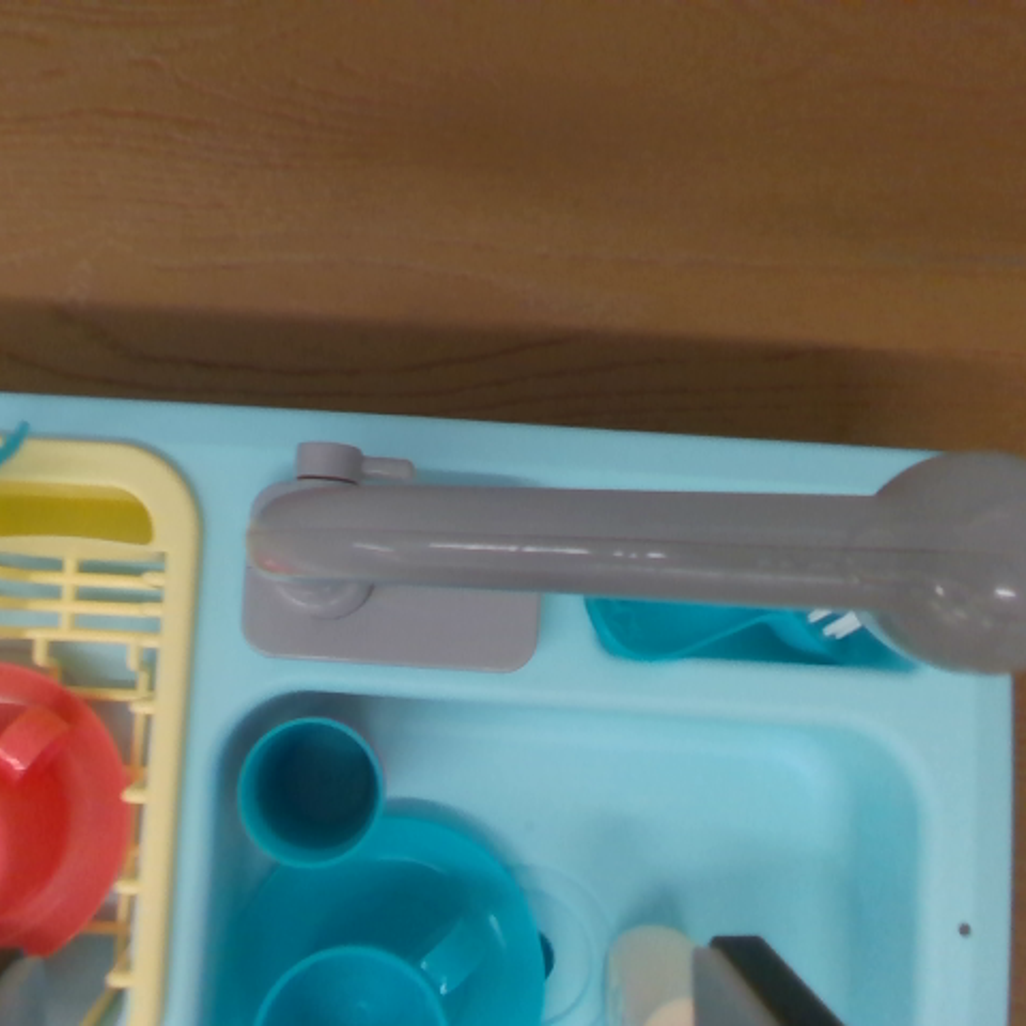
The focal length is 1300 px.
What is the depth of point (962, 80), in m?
0.494
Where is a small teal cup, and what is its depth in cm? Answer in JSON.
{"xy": [311, 785], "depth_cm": 42.3}
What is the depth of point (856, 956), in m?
0.412
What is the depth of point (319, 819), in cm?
41.7
